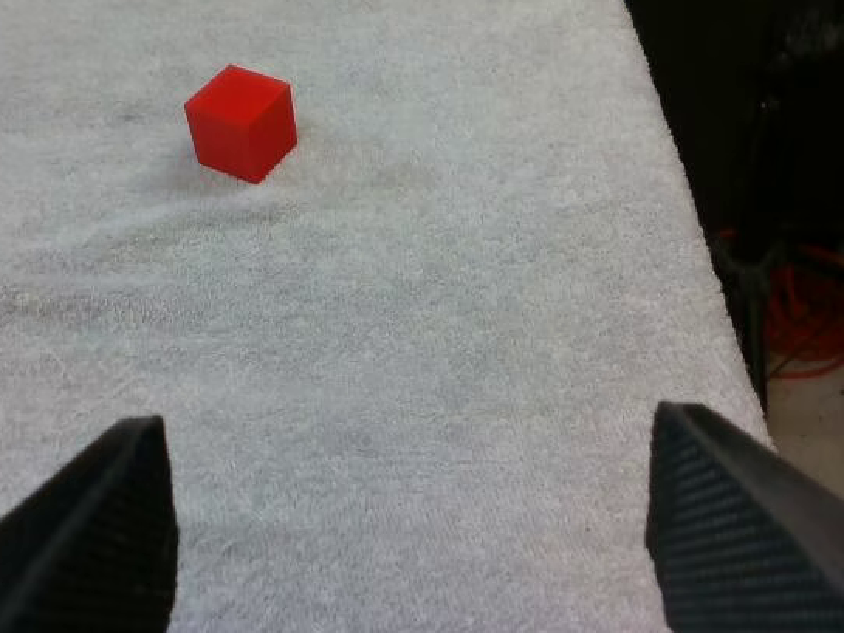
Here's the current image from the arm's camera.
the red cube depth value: 0.47 metres
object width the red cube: 0.06 metres
